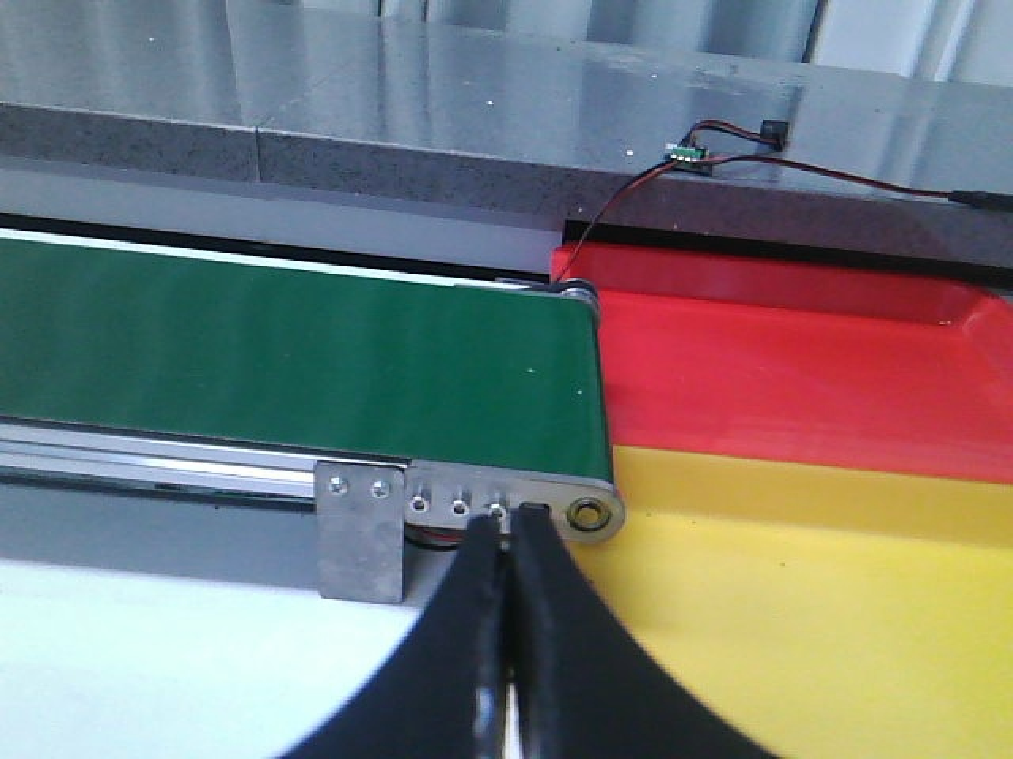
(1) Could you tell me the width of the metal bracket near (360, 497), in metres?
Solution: That'd be about 0.033 m.
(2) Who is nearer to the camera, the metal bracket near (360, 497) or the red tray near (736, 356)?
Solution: That would be the metal bracket.
